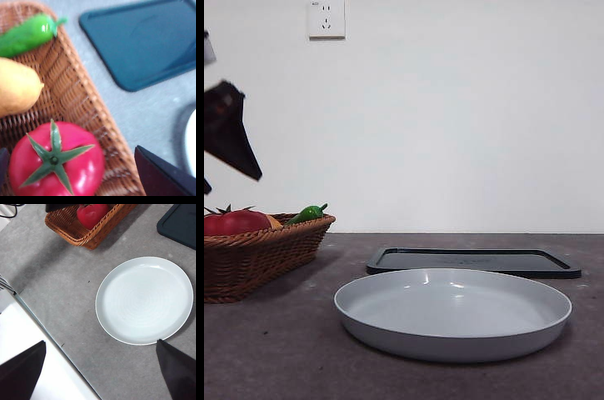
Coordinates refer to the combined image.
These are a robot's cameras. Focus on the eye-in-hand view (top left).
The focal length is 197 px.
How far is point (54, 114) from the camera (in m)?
0.244
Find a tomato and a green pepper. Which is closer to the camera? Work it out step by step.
Tomato: pixel (56, 165), depth ≈ 15.0 cm
Green pepper: pixel (14, 40), depth ≈ 22.2 cm
Comparison: 15.0 < 22.2
Answer: tomato
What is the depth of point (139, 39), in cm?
33.4
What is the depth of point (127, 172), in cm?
17.8
